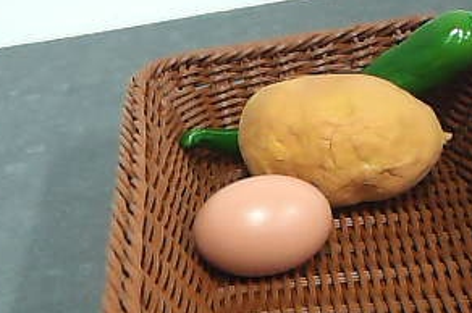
(1) Cropping in from just one edge, from which edge, top or bottom, would the glossy green pepper seen at (438, 49) survive longer than the smooth pinkish egg seen at (261, 225)?
Solution: Bottom
(2) Would it be a mistake to describe the glossy green pepper seen at (438, 49) as being to the right of the smooth pinkish egg seen at (261, 225) in this photo?
Solution: No
(3) After a quarter turn clockwise, is the smooth pinkish egg seen at (261, 225) below or above the glossy green pepper seen at (438, 49)?
Solution: Above
